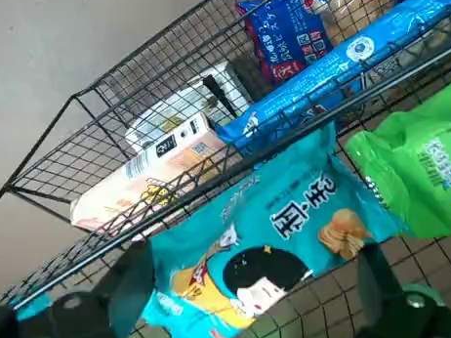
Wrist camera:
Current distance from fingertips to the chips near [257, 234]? 24 millimeters
